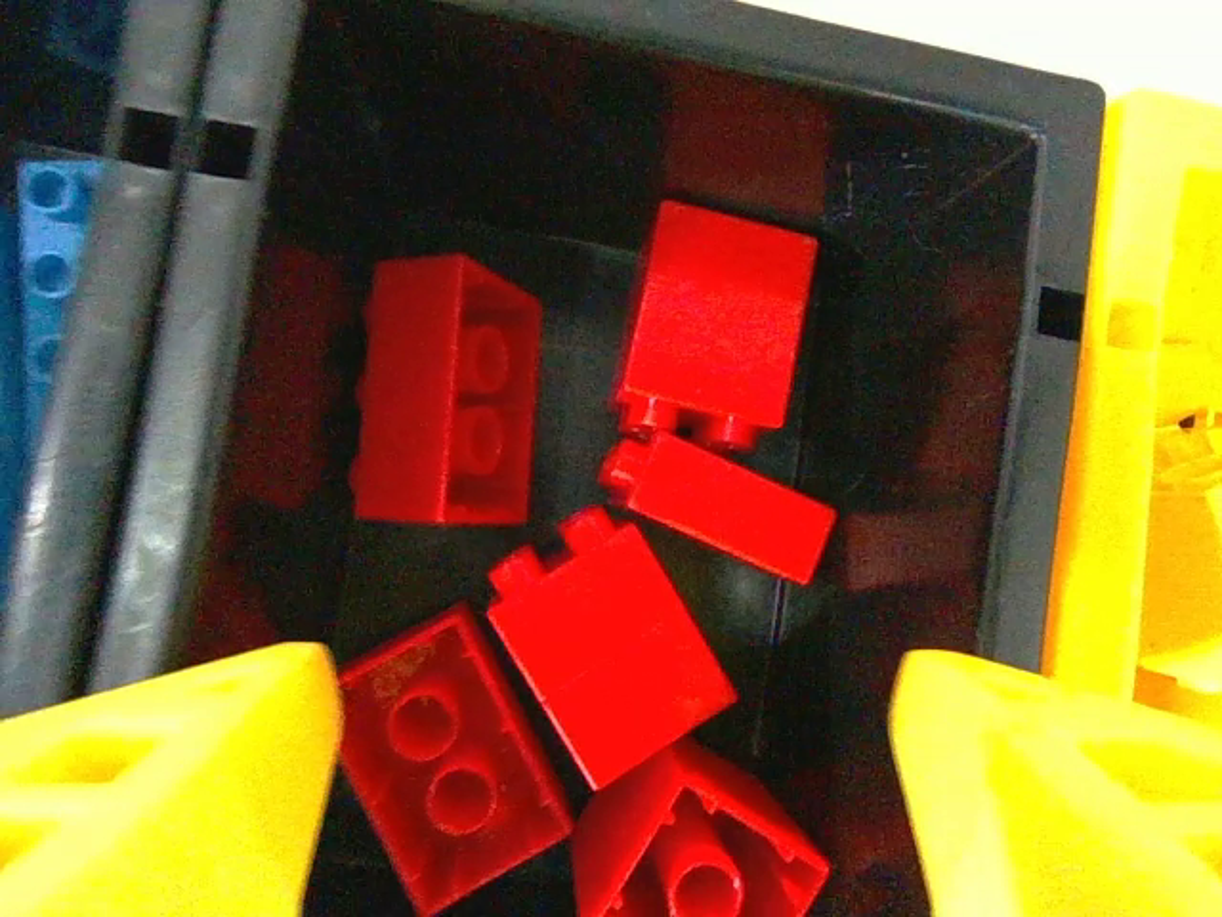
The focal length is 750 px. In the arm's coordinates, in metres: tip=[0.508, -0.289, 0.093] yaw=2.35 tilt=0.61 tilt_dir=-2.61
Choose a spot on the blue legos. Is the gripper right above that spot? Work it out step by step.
Blue legos: at (48, 220)
Where the gripper would land: (580, 635)
Error right in the picture ≈ -0.100 m
Error up in the picture ≈ 0.076 m
Picture right, in the arm's axes = (cos(yaw), sin(yaw)) = (cos(2.35), sin(2.35)) = (-0.703, 0.711)
Picture up, in the arm's axes = (-sin(yaw), cos(yaw)) = (-0.711, -0.703)
Move = error right · picture right + error up · picture up = -0.100 · (-0.703, 0.711) + 0.076 · (-0.711, -0.703) = (0.016, -0.125) m
Target = tip + move = (0.508, -0.289) + (0.016, -0.125) = (0.524, -0.414) m
Distance to move = √(0.016² + (-0.125)²) = 0.126 m
Lined up (within 0.02 m)? 0.126 ≥ 0.02, so no
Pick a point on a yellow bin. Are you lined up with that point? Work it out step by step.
Yellow bin: at (1146, 344)
Where the gripper would land: (580, 635)
Error right in the picture ≈ 0.073 m
Error up in the picture ≈ 0.046 m
Picture right, in the arm's axes = (cos(yaw), sin(yaw)) = (cos(2.35), sin(2.35)) = (-0.703, 0.711)
Picture up, in the arm's axes = (-sin(yaw), cos(yaw)) = (-0.711, -0.703)
Move = error right · picture right + error up · picture up = 0.073 · (-0.703, 0.711) + 0.046 · (-0.711, -0.703) = (-0.084, 0.020) m
Target = tip + move = (0.508, -0.289) + (-0.084, 0.020) = (0.424, -0.269) m
Distance to move = √((-0.084)² + 0.020²) = 0.086 m
Lined up (within 0.02 m)? 0.086 ≥ 0.02, so no
